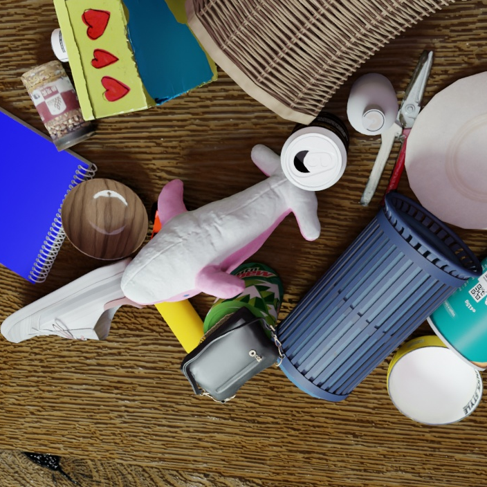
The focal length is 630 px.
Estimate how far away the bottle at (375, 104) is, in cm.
67.5
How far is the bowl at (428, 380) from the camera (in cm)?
83.3
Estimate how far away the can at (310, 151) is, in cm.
73.6
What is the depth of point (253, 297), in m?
0.774
